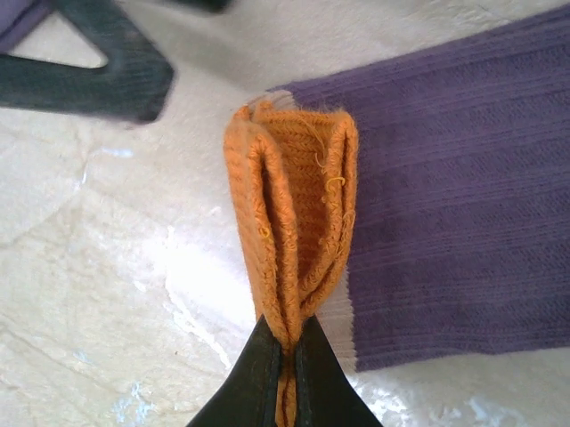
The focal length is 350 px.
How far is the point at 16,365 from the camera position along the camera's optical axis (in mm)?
153

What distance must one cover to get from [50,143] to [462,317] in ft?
0.558

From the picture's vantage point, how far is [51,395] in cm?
14.8

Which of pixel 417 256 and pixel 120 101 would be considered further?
pixel 417 256

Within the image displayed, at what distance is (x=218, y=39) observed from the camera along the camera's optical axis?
5.00 inches

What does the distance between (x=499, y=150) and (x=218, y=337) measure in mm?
113

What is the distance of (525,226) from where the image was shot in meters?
0.105

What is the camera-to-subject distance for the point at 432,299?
11.1cm

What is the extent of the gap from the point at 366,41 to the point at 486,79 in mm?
39

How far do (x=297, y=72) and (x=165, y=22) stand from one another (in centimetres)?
5.7

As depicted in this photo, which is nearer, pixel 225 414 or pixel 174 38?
pixel 225 414

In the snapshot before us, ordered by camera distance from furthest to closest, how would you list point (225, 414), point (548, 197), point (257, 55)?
point (257, 55)
point (548, 197)
point (225, 414)

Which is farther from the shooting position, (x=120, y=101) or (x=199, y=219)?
(x=199, y=219)

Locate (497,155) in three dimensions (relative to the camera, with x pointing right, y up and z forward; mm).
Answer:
(65, 17, 106)

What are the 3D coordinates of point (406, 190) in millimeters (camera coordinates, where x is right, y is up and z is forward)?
(40, 7, 112)

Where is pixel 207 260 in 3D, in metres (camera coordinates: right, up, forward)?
(-0.028, -0.018, 0.130)

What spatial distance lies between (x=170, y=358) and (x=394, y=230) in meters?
0.096

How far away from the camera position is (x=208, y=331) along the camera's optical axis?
5.12 inches

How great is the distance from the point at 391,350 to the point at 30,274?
150 mm

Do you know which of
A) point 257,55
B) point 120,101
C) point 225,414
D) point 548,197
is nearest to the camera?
point 225,414

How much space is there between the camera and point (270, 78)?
0.123m

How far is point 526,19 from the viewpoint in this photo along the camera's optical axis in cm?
10.3

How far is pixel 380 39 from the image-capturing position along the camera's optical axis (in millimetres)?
113
